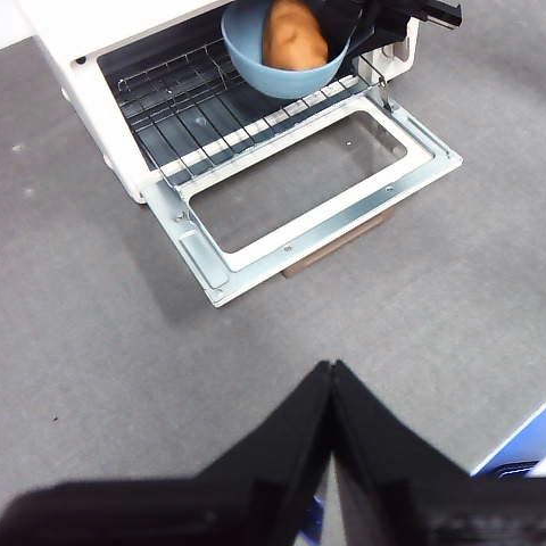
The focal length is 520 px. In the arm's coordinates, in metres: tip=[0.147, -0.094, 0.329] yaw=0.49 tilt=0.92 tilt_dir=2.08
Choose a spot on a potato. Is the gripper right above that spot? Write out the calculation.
Potato: pixel (291, 33)
Going straight down, the gripper lands at: (349, 539)
Error right in the image ≈ -0.040 m
Error up in the image ≈ 0.402 m
Image right, in the arm's axes = (cos(yaw), sin(yaw)) = (cos(0.49), sin(0.49)) = (0.882, 0.471)
Image up, in the arm's axes = (-sin(yaw), cos(yaw)) = (-0.471, 0.882)
Move = error right * image right + error up * image up = -0.040 * (0.882, 0.471) + 0.402 * (-0.471, 0.882) = (-0.225, 0.336) m
Target = tip + move = (0.147, -0.094) + (-0.225, 0.336) = (-0.078, 0.242) m
Distance to move = sqrt((-0.225)^2 + 0.336^2) = 0.404 m
Lined up (within 0.02 m)? 0.404 >= 0.02, so no
